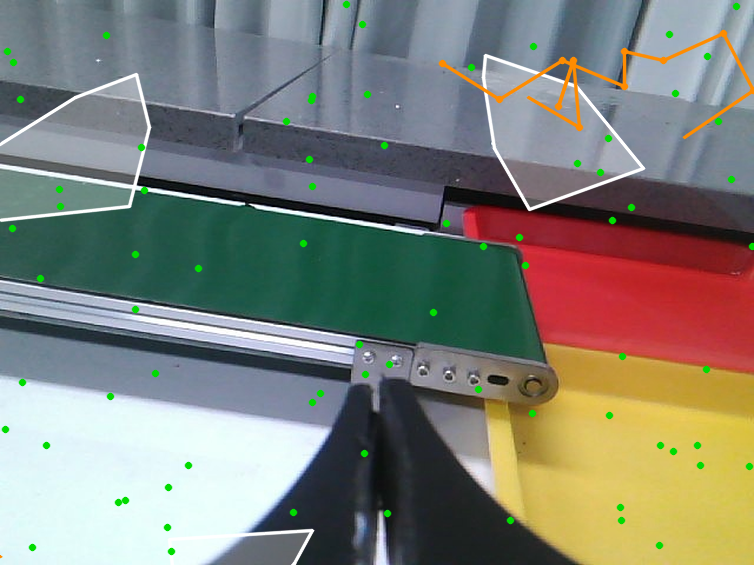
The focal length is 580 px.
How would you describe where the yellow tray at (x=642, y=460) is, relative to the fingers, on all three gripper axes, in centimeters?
It needs 16.0 centimeters to the right, 16.5 centimeters down and 19.7 centimeters forward.
